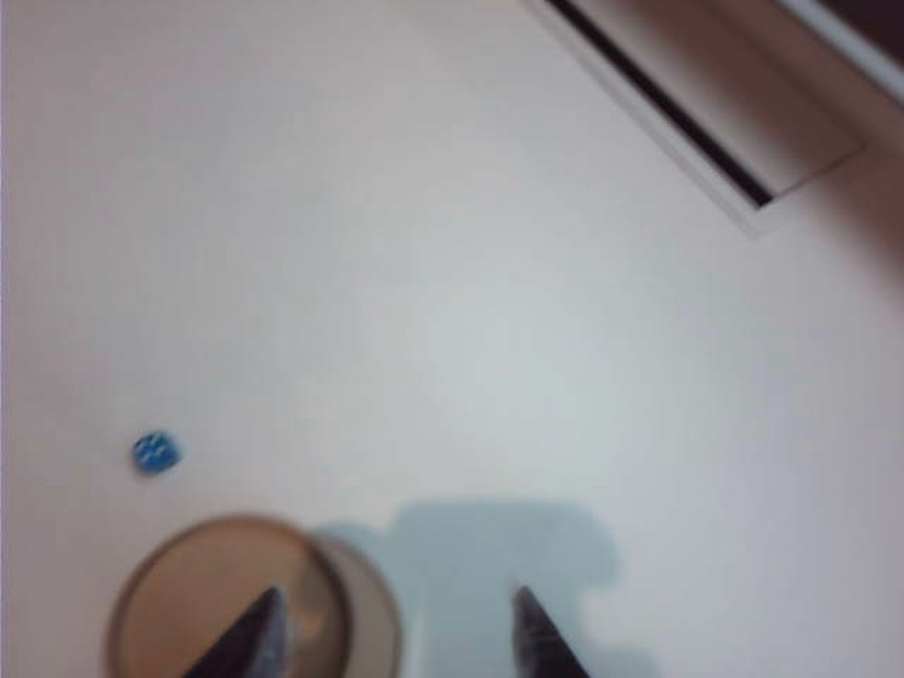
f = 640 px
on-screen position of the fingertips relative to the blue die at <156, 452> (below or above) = below
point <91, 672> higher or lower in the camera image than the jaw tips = lower
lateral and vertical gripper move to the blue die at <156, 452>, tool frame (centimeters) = left by 10 / down by 8
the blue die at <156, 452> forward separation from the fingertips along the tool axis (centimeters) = 11
